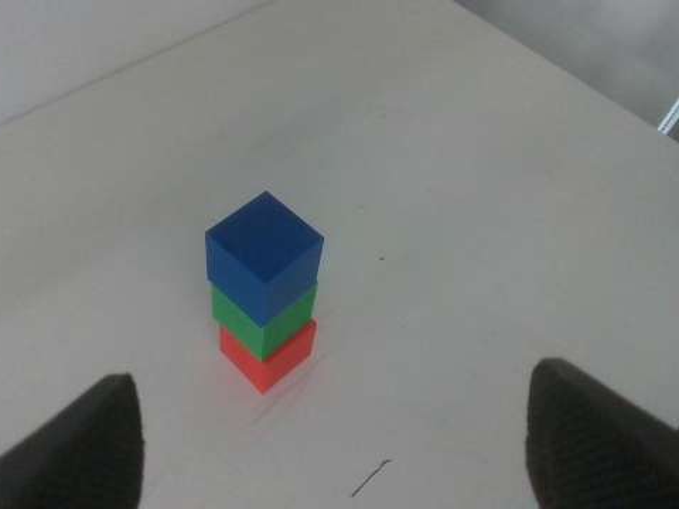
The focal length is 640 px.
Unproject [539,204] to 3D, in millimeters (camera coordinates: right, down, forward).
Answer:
(197, -50, 638)

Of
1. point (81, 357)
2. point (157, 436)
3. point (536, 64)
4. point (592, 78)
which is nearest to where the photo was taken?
point (157, 436)

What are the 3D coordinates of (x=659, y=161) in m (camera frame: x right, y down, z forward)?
(0.338, -0.098, 0.688)

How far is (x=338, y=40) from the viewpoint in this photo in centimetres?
78.6

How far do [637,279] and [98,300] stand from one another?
1.560ft

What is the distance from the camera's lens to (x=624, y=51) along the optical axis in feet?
2.741

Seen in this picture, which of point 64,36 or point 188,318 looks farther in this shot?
point 64,36

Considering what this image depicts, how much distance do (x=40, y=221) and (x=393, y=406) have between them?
1.176ft

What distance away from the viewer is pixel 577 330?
0.552 metres

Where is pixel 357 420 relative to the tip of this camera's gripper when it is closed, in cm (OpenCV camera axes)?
(1.2, 9.7, 36.7)

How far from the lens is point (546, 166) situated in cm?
67.1

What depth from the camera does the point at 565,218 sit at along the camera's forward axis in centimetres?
63.0

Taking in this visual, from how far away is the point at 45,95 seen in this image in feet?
2.000

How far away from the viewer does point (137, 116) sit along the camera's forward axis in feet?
2.227

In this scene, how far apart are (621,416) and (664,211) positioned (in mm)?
624

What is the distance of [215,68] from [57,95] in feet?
0.608

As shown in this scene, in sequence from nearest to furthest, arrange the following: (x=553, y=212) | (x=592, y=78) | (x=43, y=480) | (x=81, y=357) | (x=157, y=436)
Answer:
(x=43, y=480) < (x=157, y=436) < (x=81, y=357) < (x=553, y=212) < (x=592, y=78)

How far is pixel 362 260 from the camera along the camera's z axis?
581 mm

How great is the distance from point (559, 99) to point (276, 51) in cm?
33.3

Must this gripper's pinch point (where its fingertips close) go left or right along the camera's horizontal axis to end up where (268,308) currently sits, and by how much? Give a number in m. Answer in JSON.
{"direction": "left", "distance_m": 0.044}

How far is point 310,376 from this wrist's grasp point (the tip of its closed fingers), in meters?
0.393

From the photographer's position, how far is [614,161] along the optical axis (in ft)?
2.240

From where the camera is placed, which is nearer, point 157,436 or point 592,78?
point 157,436

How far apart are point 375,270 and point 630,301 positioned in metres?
0.226

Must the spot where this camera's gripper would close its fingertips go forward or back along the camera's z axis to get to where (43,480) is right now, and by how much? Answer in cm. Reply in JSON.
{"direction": "back", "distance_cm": 3.7}

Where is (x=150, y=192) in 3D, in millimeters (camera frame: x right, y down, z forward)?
(-182, -59, 614)
